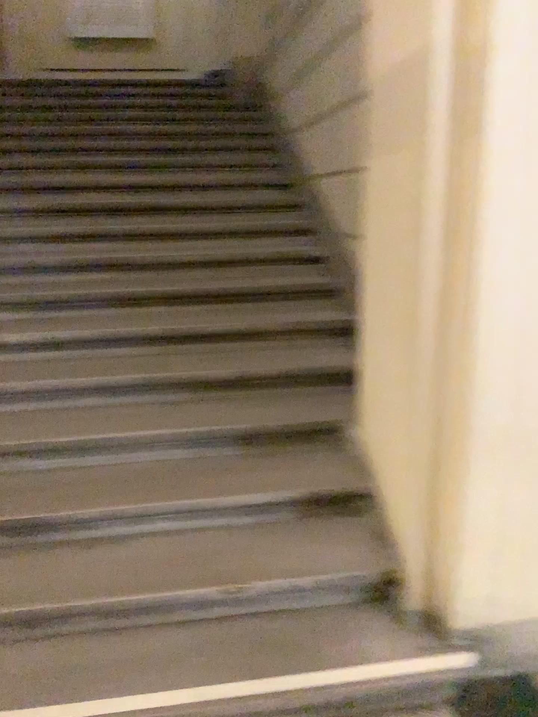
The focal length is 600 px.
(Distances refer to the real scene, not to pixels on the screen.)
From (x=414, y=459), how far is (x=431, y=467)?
0.06 metres

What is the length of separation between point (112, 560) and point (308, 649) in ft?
2.30

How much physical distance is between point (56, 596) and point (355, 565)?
937 millimetres

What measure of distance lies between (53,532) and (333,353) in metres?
1.39

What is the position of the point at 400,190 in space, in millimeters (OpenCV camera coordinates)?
(360, -458, 1656)

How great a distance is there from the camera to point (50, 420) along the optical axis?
246 cm

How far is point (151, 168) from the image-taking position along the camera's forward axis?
169 inches

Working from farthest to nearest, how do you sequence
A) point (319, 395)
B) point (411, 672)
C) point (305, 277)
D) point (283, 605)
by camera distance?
1. point (305, 277)
2. point (319, 395)
3. point (283, 605)
4. point (411, 672)

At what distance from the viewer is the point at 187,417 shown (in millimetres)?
2473

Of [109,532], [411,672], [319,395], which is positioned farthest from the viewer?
[319,395]

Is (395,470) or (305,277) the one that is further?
(305,277)

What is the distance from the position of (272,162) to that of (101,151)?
1299 mm

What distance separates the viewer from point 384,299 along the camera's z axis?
1.84m

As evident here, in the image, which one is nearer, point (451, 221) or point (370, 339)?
point (451, 221)

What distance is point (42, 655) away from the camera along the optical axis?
5.79ft

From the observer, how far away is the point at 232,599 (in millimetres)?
1898

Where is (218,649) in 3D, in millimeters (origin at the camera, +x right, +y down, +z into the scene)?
(-153, 872, 1783)

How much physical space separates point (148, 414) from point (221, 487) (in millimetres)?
484

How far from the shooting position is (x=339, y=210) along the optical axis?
3.03m

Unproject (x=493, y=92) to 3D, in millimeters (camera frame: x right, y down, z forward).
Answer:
(531, -629, 1429)

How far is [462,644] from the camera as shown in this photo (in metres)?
1.82

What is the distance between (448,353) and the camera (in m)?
1.63
